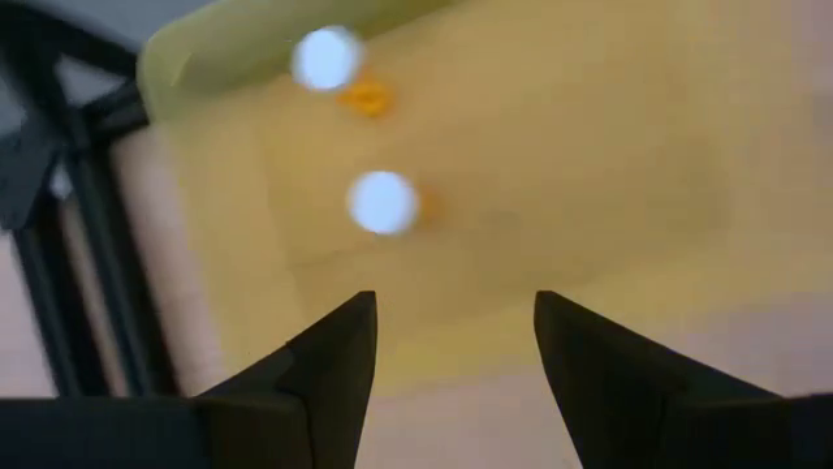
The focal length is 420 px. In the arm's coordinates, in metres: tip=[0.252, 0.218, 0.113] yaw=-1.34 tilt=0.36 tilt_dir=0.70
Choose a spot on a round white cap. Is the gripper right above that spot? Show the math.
Round white cap: pixel (383, 201)
Spot straight below the gripper: (478, 267)
Error right in the picture: about -0.037 m
Error up in the picture: about 0.032 m
Picture right, in the arm's axes = (cos(yaw), sin(yaw)) = (cos(-1.34), sin(-1.34)) = (0.229, -0.973)
Picture up, in the arm's axes = (-sin(yaw), cos(yaw)) = (0.973, 0.229)
Move = error right * picture right + error up * picture up = -0.037 * (0.229, -0.973) + 0.032 * (0.973, 0.229) = (0.023, 0.043) m
Target = tip + move = (0.252, 0.218) + (0.023, 0.043) = (0.275, 0.261) m
Distance to move = sqrt(0.023^2 + 0.043^2) = 0.049 m
Lined up (within 0.02 m)? 0.049 >= 0.02, so no
